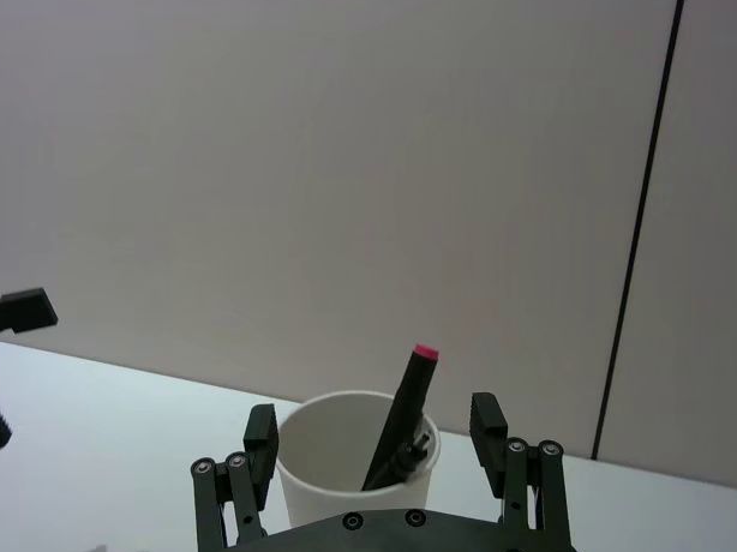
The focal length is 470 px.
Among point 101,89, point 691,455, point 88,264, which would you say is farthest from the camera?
point 88,264

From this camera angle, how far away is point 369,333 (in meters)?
0.427

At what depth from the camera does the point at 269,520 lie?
1.164ft

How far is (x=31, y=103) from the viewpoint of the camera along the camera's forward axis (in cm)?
46.9

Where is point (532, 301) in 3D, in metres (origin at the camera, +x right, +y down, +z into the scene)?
(0.128, 0.020, 0.371)

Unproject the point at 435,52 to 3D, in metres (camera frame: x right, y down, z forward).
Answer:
(0.048, -0.162, 0.342)

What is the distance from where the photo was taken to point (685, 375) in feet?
1.144

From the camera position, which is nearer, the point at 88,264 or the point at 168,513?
the point at 168,513

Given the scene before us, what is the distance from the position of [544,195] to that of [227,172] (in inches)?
10.64

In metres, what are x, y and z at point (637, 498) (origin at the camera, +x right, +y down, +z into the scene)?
(0.202, 0.167, 0.352)

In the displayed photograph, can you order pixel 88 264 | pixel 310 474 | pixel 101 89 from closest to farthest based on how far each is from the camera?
pixel 310 474
pixel 101 89
pixel 88 264

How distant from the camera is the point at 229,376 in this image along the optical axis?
494 millimetres

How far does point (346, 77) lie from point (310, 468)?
28.4 cm

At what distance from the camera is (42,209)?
50.7 centimetres

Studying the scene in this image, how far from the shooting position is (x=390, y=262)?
1.315ft

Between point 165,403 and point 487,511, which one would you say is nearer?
point 487,511

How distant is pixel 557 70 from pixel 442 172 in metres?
0.103

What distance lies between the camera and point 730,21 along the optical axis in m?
0.284

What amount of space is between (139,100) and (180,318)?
8.53 inches

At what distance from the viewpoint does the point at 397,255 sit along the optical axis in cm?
39.7

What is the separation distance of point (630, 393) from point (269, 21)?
1.336ft

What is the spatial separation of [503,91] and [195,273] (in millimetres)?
327

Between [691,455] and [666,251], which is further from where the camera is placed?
[691,455]
